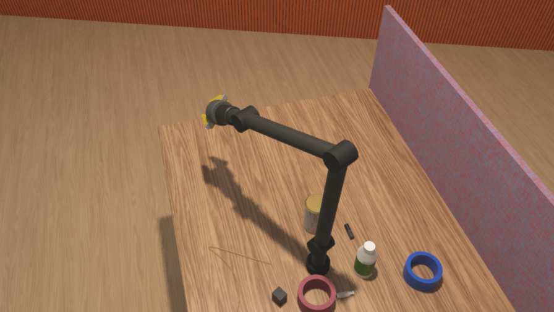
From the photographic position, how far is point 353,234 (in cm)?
142.8

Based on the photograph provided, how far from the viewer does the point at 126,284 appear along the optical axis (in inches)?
88.65

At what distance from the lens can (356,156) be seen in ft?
3.281

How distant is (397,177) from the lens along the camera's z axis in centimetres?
160.1

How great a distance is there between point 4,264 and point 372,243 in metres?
1.921

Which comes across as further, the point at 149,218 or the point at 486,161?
the point at 149,218

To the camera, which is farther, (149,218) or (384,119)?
(149,218)

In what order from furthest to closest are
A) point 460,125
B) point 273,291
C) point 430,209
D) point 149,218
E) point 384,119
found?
point 149,218 → point 384,119 → point 430,209 → point 460,125 → point 273,291

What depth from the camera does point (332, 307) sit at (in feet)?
4.149

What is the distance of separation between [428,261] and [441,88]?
51.0 cm

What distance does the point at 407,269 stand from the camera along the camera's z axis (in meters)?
1.310

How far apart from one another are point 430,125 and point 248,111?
655 millimetres

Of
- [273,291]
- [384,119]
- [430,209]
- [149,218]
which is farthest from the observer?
[149,218]

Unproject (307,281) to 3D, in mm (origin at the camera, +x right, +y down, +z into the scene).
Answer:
(83, 340, 1283)

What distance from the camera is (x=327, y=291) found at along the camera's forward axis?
1302 mm

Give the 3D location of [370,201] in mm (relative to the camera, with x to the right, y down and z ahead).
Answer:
(302, 147, 1529)

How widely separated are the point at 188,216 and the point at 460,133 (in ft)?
2.797

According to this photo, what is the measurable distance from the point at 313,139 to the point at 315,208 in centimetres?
38.1

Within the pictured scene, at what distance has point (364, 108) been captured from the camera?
1840 mm

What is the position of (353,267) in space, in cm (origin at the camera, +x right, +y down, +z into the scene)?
(21.9, 31.6, 134.9)

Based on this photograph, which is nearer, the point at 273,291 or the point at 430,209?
the point at 273,291

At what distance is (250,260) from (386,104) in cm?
82.1

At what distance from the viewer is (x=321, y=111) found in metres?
1.825
